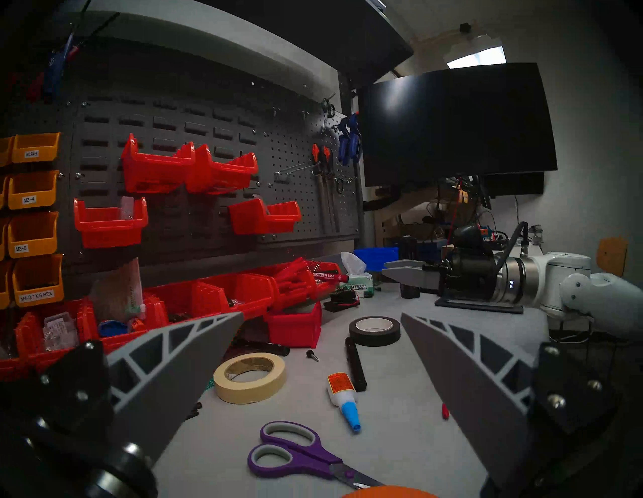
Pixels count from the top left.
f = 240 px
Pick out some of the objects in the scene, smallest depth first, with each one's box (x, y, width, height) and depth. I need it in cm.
1. purple scissors: [247, 421, 137, 68], 21.8 cm
2. red plastic bin: [74, 198, 74, 50], 29.3 cm
3. white glue bottle: [327, 372, 34, 60], 31.4 cm
4. beige masking tape roll: [213, 353, 74, 51], 33.0 cm
5. red plastic bin: [121, 134, 74, 59], 35.5 cm
6. red plastic bin: [185, 144, 73, 50], 43.0 cm
7. red plastic bin: [264, 302, 58, 46], 49.4 cm
8. black tape roll: [349, 316, 51, 31], 51.8 cm
9. red plastic bin: [199, 273, 75, 47], 51.8 cm
10. red plastic bin: [228, 198, 73, 37], 54.1 cm
11. black monitor: [359, 63, 198, 123], 65.8 cm
12. tissue box: [340, 273, 34, 25], 84.6 cm

